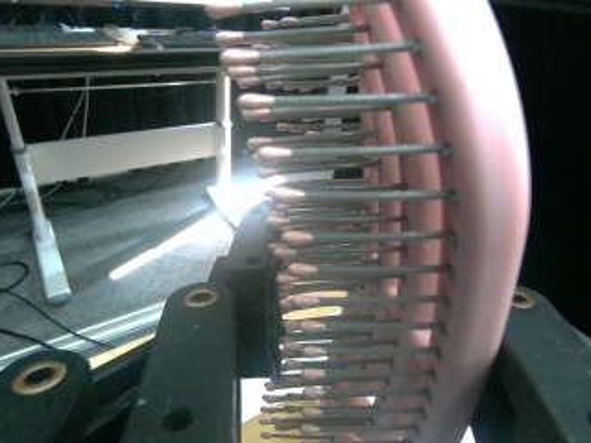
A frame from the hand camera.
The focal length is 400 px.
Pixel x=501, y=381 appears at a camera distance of 0.2 feet.
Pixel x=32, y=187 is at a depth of 4.5 feet.
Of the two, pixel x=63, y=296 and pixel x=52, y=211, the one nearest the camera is pixel x=63, y=296.
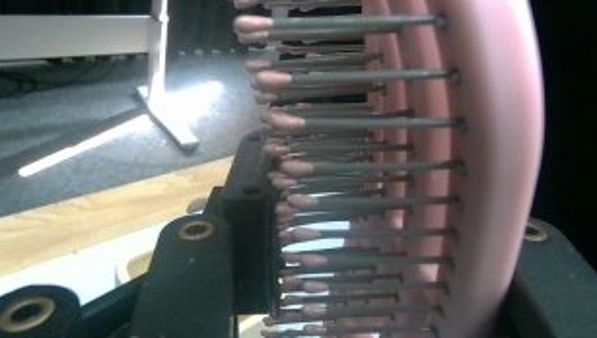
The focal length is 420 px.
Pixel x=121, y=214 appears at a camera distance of 1.5 feet.
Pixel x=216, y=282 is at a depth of 0.2 feet.
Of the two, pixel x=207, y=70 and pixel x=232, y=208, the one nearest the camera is pixel x=232, y=208.
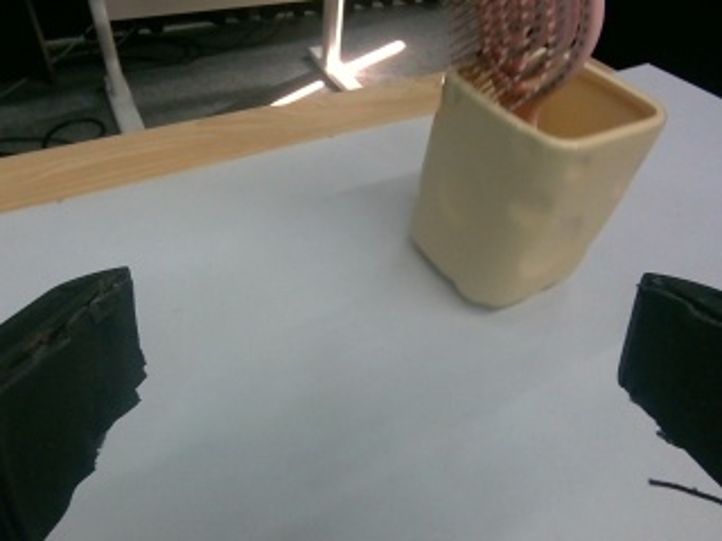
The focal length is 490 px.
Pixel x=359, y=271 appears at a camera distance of 1.0 feet.
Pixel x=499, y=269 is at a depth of 0.8 feet.
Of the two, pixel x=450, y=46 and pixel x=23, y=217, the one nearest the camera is pixel x=23, y=217.
